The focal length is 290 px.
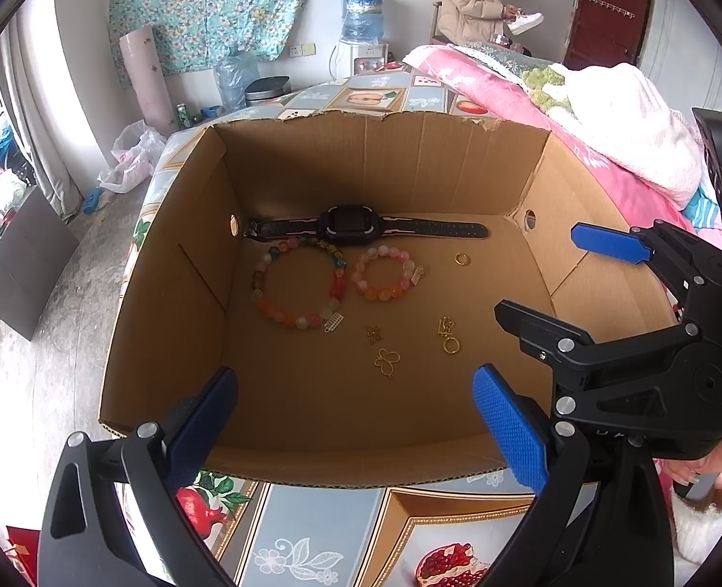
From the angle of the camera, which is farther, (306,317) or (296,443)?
(306,317)

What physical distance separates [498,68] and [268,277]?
80.1 centimetres

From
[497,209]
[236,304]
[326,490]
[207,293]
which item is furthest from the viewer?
[497,209]

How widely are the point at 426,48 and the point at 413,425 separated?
939mm

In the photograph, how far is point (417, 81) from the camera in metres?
0.512

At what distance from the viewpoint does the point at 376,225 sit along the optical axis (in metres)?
0.269

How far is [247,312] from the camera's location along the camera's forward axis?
236 mm

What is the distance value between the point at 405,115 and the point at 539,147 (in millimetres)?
141

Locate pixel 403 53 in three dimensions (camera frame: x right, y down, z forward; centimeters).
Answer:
(31.3, -169.0, 155.9)

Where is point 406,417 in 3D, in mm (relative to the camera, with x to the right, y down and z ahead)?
(33, 88, 197)

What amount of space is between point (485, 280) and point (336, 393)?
0.167 meters

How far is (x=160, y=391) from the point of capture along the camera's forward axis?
12.7 centimetres

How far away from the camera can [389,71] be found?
557 mm

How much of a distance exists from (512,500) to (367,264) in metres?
0.235

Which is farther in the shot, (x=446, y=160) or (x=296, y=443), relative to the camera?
(x=446, y=160)

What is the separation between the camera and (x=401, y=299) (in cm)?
24.6

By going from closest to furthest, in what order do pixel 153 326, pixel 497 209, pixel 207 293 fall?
pixel 153 326 → pixel 207 293 → pixel 497 209

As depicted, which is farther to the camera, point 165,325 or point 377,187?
point 377,187

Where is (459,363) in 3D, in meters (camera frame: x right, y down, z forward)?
(0.077, 0.055, 0.218)

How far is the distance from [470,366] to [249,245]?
0.228m

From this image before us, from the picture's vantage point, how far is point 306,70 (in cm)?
154.6

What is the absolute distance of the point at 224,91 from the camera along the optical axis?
133.0 centimetres

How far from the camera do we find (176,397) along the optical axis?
0.142 metres
